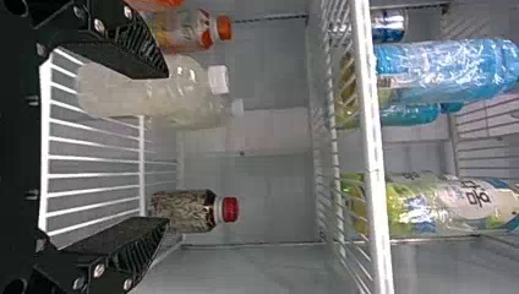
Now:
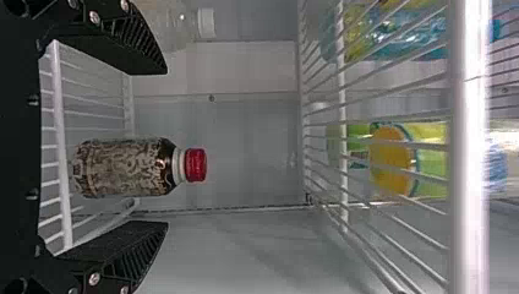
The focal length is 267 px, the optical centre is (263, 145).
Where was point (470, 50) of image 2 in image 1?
[371, 156]
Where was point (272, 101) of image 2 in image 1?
[291, 155]
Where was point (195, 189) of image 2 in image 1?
[230, 228]
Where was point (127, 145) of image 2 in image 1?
[184, 195]
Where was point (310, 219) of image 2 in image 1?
[321, 254]
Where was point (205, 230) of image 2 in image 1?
[236, 261]
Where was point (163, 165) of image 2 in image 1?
[207, 210]
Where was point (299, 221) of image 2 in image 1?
[312, 255]
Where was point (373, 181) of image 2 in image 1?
[352, 225]
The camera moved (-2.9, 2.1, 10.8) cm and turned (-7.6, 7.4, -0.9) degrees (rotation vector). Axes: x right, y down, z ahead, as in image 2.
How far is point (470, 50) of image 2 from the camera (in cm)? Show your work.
Match in image 1: (371, 156)
Lens distortion: small
Without the rotation = (371, 156) rotated by (7.6, -7.4, 0.9) degrees = (333, 122)
Disparity in x = 333 - 470 = -137 px
Pixels from centre = 333 - 263 = 70 px
Depth = (focal length × move right - pixels from centre × move ahead) / disparity = (267 × (-2.9) - 70 × 10.8) / (-137) = (-774.3 - 756) / (-137) = -1530.3 / (-137) = 11.2 cm
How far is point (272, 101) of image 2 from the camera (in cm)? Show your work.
Match in image 1: (291, 155)
Lens distortion: small
Without the rotation = (291, 155) rotated by (7.6, -7.4, 0.9) degrees = (257, 120)
Disparity in y = 120 - 101 = 19 px
Pixels from centre = 120 - 145 = -25 px
Depth = (focal length × move down - pixels from centre × move ahead) / disparity = (267 × 2.1 - (-25) × 10.8) / 19 = (560.7 - (-270)) / 19 = 830.7 / 19 = 43.7 cm
